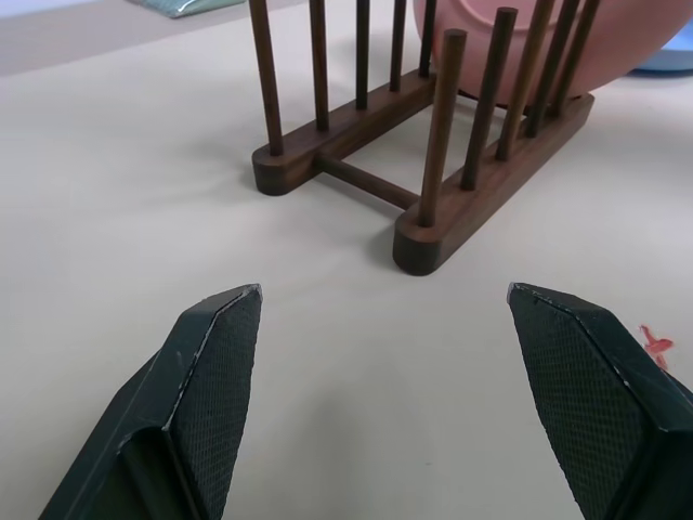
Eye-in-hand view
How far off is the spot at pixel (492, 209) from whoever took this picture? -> about 21.5 cm
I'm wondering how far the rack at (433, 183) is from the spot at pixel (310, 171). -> about 8.9 cm
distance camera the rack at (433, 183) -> about 17.3 cm
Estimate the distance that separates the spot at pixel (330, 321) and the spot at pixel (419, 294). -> about 4.0 cm
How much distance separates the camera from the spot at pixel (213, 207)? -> about 22.0 cm
